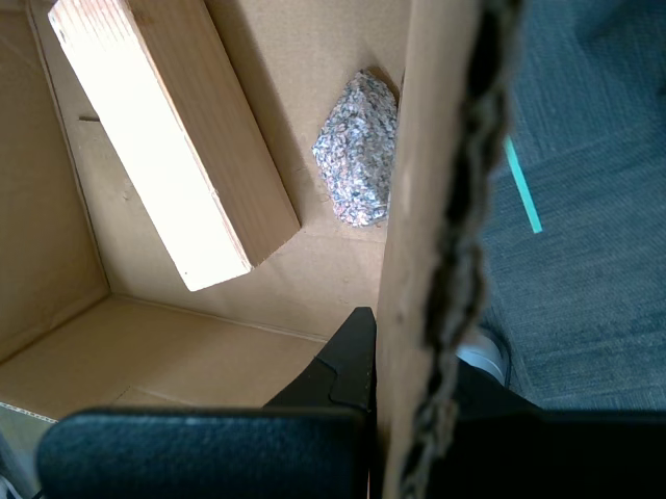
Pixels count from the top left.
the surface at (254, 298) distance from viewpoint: 0.25 meters.
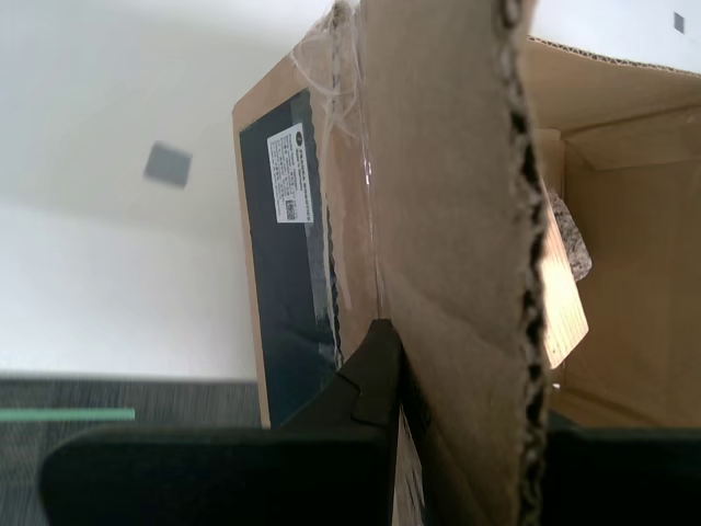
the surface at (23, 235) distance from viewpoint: 0.17 meters.
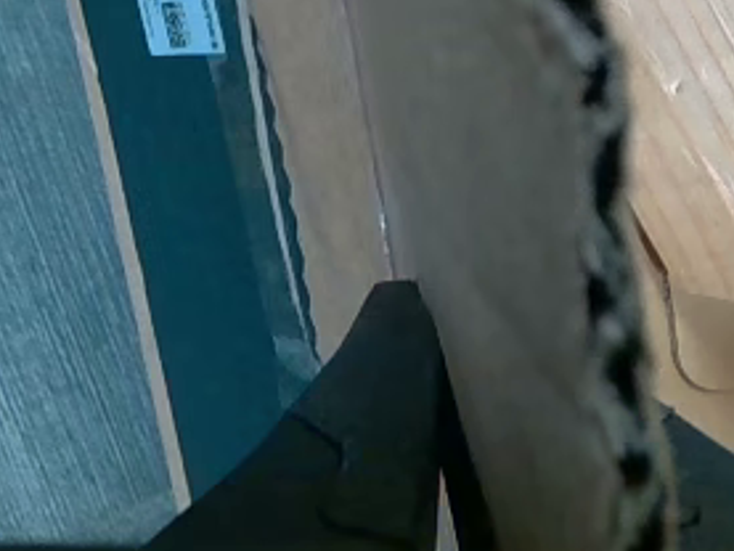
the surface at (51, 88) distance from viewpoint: 0.31 meters.
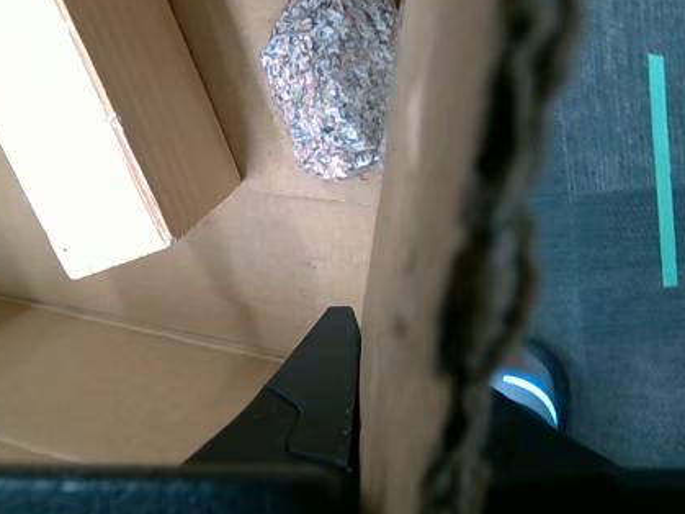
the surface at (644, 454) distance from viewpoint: 0.27 meters.
